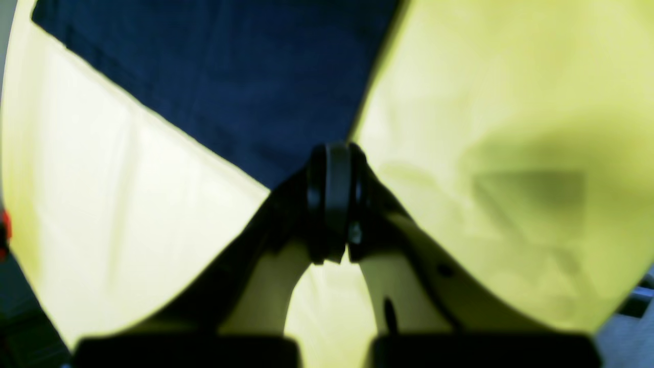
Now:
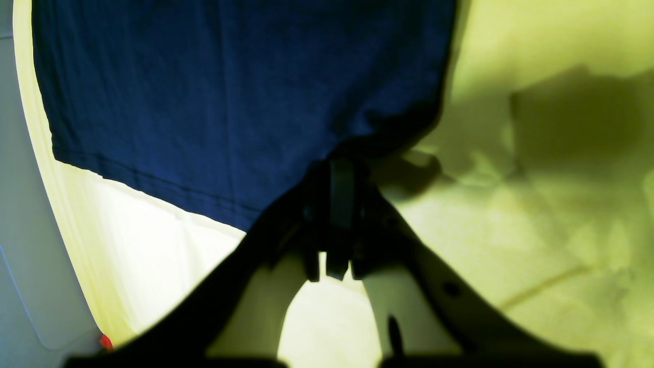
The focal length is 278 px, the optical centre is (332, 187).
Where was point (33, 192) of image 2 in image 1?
out of view
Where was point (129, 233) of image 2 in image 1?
[68, 114]
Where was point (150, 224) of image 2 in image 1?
[97, 110]
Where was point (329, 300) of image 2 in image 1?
[241, 215]
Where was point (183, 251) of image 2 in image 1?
[122, 145]
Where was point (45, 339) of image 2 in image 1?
out of view
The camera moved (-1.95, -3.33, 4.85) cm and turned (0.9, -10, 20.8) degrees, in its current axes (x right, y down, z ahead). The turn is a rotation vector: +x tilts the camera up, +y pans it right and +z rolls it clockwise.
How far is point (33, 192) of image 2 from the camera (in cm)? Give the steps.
Same point in image 1: out of view, so can't triangulate
Depth: about 53.8 cm
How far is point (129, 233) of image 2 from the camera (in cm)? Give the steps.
Same point in image 1: (68, 114)
Lens distortion: small
Corrected for the turn = (68, 114) rotated by (-0.9, 10, -20.8) degrees = (141, 205)
Shift in y = 205 - 233 = -28 px
Pixels from centre = 205 - 187 = 18 px
Depth = (focal length * move down - pixels from centre * move ahead) / shift = (278 * (-3.33) - 18 * 4.85) / (-28) = (-925.74 - 87.3) / (-28) = -1013.04 / (-28) = 36.2 cm
